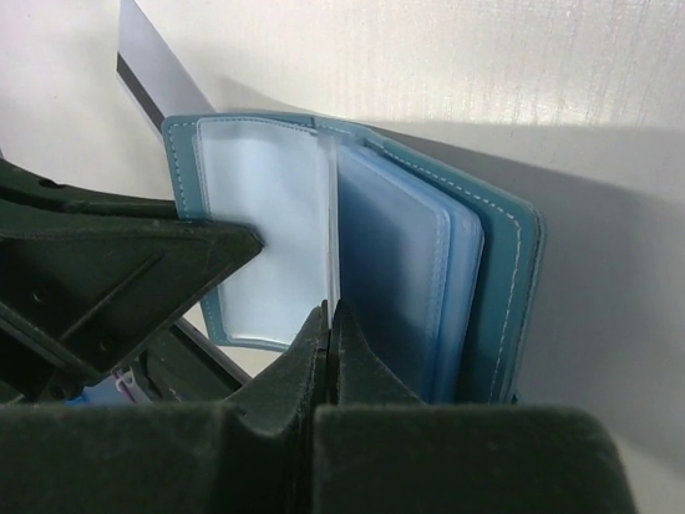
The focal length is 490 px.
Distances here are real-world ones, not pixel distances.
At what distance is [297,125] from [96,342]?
0.113m

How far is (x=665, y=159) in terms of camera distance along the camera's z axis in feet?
0.304

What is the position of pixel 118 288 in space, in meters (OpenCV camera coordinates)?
(-0.083, 0.011, 0.182)

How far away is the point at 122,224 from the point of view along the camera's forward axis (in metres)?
0.176

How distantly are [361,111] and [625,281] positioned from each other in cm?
8.5

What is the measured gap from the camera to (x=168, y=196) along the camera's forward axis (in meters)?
0.270

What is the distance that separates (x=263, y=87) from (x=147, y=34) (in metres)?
0.087

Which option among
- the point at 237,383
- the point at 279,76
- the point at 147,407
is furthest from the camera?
the point at 237,383

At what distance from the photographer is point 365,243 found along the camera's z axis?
0.448 ft

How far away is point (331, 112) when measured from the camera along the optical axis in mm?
155

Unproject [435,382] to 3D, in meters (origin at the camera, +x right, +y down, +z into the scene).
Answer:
(0.024, 0.033, 0.128)

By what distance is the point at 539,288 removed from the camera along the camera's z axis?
0.404 ft

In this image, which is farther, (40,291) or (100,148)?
(100,148)

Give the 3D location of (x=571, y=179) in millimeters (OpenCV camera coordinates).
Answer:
(51, -17, 107)

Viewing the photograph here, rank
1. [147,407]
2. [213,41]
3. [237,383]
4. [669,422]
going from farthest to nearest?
[237,383] > [213,41] > [669,422] > [147,407]

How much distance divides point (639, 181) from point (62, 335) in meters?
0.186

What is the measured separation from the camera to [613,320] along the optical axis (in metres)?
0.112

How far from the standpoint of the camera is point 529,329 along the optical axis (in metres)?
0.129

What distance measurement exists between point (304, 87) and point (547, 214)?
0.089 metres

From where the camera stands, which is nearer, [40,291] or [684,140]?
[684,140]

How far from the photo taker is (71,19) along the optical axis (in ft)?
0.926

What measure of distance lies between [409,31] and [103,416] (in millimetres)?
118
